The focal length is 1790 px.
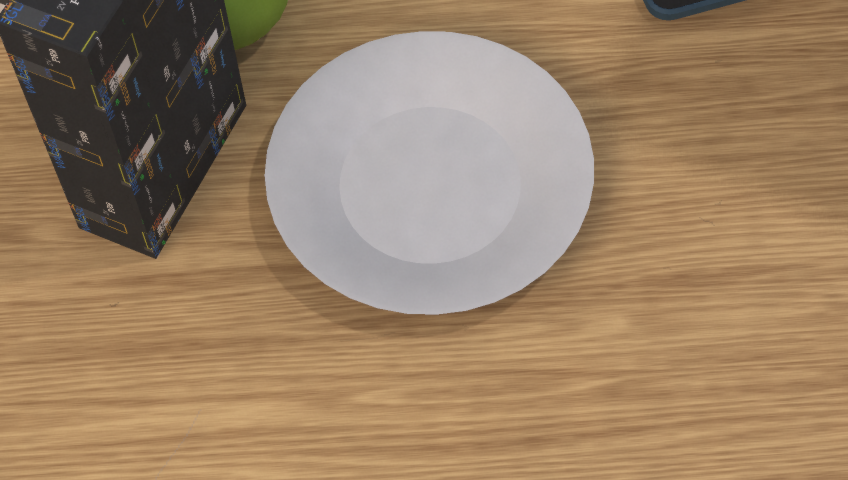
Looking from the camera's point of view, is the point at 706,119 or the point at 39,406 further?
the point at 706,119

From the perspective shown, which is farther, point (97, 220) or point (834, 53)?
point (834, 53)

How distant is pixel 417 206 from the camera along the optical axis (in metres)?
0.813

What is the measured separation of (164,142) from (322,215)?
0.269ft

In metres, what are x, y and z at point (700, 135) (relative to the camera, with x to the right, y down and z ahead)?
(0.128, -0.048, 0.832)

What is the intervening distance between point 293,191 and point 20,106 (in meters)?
0.146

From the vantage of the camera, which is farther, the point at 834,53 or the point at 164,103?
the point at 834,53

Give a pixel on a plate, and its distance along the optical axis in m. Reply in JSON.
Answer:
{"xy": [429, 172], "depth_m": 0.822}

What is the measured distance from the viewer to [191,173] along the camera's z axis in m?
0.811

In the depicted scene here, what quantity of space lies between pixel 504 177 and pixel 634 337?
97mm

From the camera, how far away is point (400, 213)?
2.663 ft

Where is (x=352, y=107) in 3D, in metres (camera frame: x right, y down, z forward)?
(-0.033, -0.062, 0.833)

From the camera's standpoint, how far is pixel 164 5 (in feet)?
2.348

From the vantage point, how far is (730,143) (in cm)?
82.9

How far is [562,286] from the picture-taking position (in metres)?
0.796

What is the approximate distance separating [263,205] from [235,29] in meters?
0.082

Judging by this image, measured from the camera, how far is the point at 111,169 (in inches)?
29.32

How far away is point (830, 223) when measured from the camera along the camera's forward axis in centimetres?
80.8
